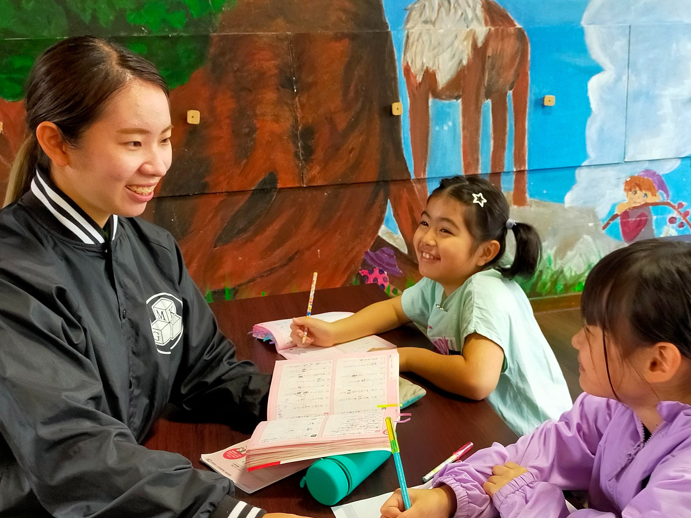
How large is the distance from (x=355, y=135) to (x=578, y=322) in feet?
5.08

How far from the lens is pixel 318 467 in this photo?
0.93 metres

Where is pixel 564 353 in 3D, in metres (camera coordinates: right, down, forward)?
(1.08, 0.47, 3.12)

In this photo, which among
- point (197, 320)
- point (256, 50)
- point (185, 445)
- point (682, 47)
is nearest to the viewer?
point (185, 445)

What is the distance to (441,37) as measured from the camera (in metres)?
3.08

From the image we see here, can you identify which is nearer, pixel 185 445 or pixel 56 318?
pixel 56 318

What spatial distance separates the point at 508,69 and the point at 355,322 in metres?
2.04

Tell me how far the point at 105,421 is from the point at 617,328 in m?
0.71

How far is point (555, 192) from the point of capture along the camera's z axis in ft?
11.4

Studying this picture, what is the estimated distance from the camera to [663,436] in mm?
827

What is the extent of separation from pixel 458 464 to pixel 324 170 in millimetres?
2260

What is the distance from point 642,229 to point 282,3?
238cm

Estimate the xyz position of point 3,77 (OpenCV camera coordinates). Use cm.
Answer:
(-137, -73, 267)

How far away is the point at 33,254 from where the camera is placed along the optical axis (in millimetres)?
994

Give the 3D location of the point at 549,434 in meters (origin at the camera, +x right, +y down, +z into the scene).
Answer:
(0.32, 0.28, 1.00)

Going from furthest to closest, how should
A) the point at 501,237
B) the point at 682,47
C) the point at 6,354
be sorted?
the point at 682,47, the point at 501,237, the point at 6,354

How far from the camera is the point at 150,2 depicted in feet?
9.06

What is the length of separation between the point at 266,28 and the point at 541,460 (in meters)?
2.41

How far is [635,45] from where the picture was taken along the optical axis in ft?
11.0

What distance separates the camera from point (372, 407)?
112 cm

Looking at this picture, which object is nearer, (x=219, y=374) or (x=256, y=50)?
(x=219, y=374)

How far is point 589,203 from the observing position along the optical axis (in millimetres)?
3546

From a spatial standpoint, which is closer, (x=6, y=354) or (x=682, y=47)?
(x=6, y=354)
